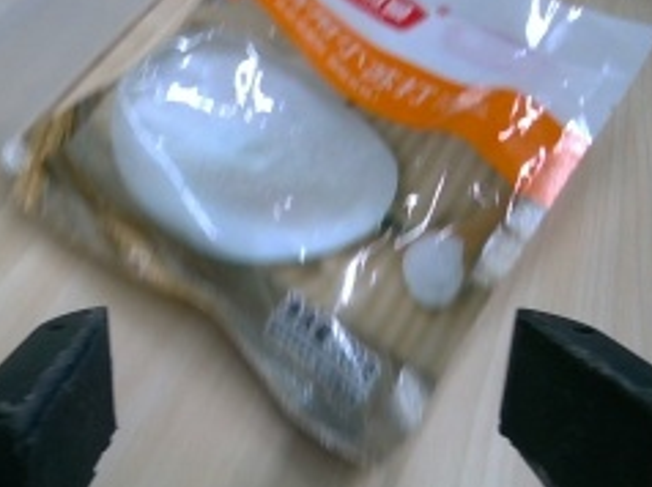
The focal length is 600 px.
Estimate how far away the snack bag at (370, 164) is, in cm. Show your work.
Physical size ≈ 13.4 cm
Edges: (161, 36), (516, 254)
Apparent size = √((516 - 161)² + (254 - 36)²) = 417 px
Depth = focal length × physical size / apparent size = 600 × 13.4 / 417 = 19.3 cm
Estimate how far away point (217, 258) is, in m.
0.168
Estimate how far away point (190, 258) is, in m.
0.171
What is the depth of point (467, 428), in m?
0.170
